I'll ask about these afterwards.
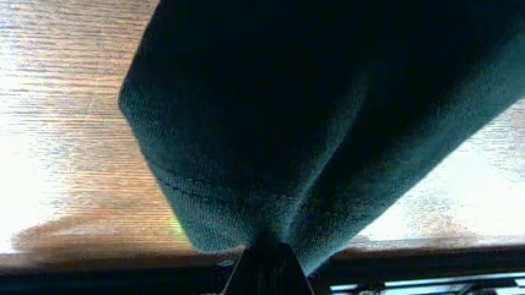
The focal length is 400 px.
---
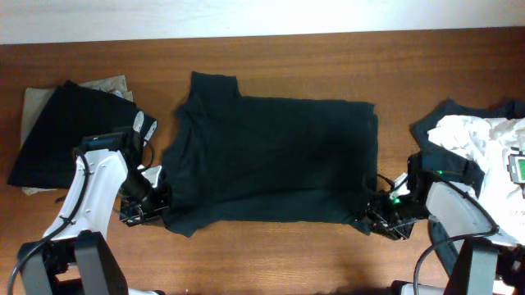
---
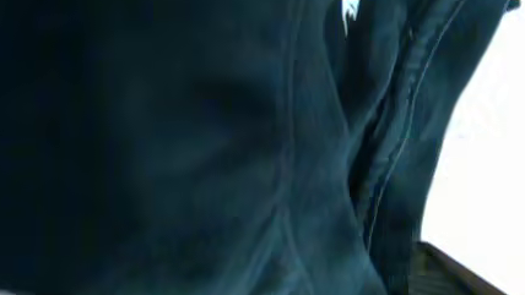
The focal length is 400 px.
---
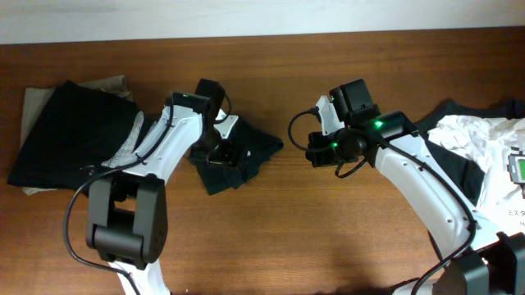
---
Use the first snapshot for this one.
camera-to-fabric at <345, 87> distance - 13.6 cm
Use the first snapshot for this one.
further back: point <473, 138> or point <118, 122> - point <473, 138>
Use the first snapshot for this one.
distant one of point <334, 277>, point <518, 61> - point <334, 277>
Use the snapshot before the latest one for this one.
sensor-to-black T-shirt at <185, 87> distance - 12.0 cm
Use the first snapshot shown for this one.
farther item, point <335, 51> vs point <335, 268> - point <335, 268>
